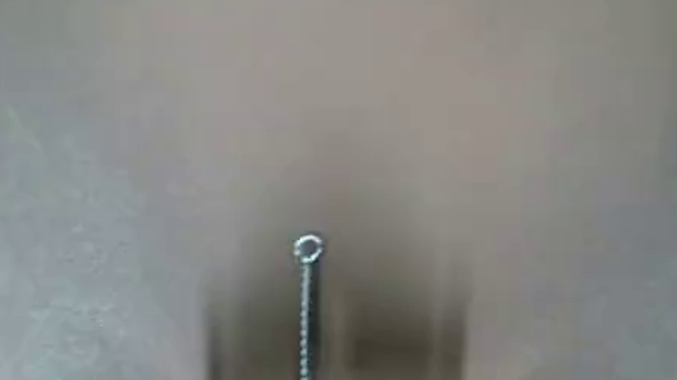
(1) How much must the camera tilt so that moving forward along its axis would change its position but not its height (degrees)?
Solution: 82
